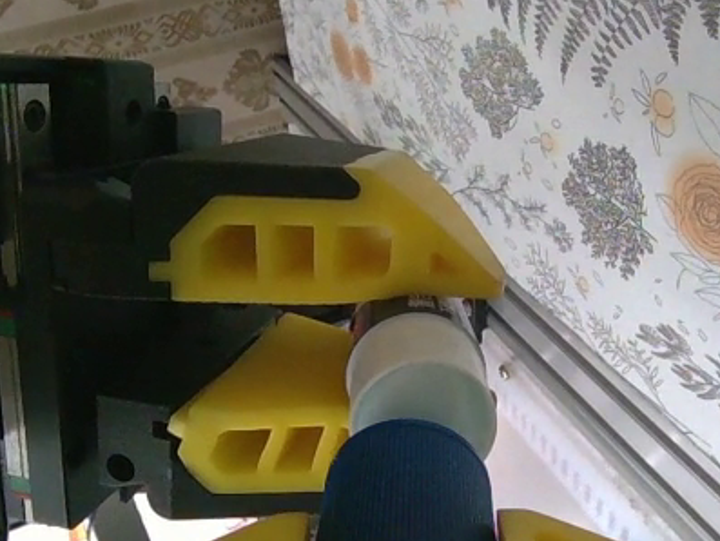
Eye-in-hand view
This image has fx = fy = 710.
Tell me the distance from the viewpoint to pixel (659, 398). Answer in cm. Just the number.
31.7
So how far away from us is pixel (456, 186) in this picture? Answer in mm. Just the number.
440
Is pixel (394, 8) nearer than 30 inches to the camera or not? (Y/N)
Y
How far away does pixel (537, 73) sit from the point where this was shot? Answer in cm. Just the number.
31.8
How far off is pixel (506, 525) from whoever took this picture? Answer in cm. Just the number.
8.3
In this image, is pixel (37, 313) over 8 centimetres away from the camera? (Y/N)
Y
